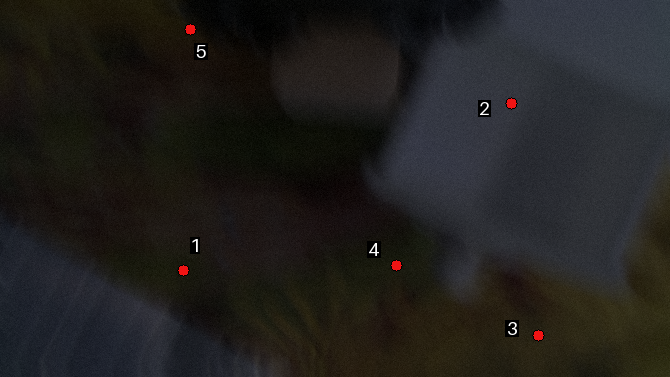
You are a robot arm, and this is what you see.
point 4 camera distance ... 49.6 cm
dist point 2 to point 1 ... 32.6 cm
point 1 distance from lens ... 49.3 cm
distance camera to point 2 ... 40.3 cm
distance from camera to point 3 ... 49.0 cm
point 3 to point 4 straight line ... 14.7 cm
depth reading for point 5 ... 50.8 cm
